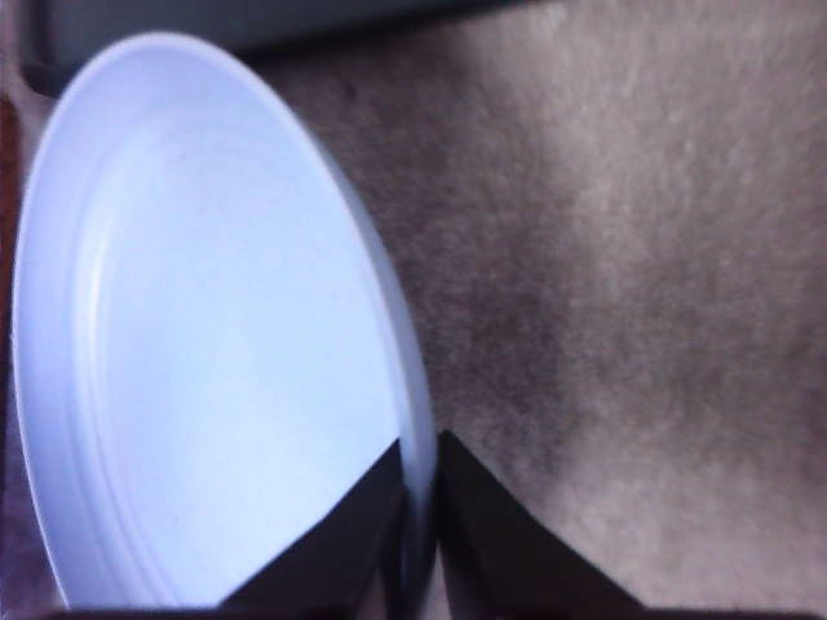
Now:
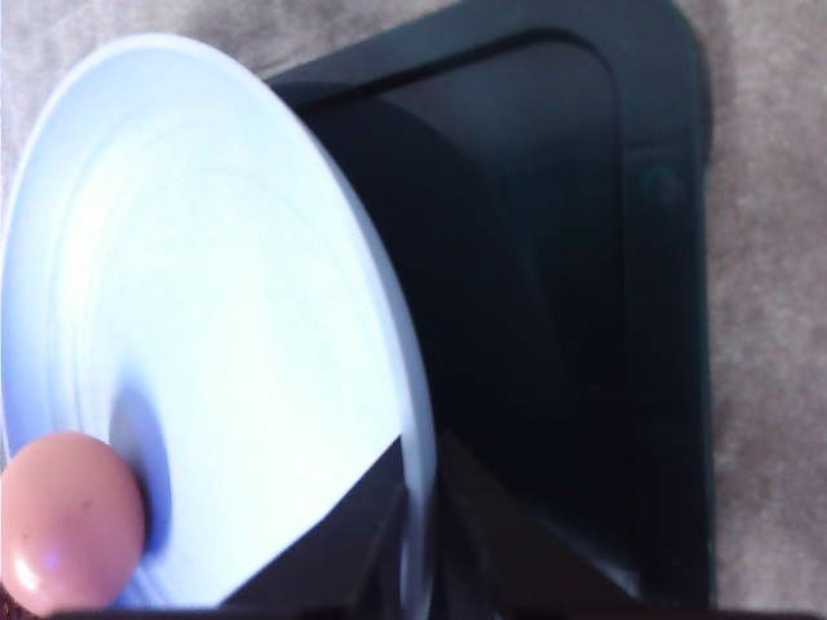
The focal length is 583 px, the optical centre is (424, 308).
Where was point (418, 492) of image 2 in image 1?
moved
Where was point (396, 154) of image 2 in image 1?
out of view
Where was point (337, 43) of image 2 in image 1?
out of view
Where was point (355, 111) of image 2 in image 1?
out of view
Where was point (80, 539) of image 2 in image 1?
out of view
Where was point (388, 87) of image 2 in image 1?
out of view
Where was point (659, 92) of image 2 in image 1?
out of view
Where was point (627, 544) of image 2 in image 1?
out of view
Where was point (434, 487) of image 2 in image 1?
on the gripper
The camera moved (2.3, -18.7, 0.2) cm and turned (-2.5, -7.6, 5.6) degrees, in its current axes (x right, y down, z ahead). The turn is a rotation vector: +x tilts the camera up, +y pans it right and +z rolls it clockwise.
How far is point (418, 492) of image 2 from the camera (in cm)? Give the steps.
In image 1: it moved, so can't triangulate
Depth: about 9.8 cm
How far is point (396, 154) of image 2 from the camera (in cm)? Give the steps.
In image 1: out of view, so can't triangulate
Depth: about 12.7 cm
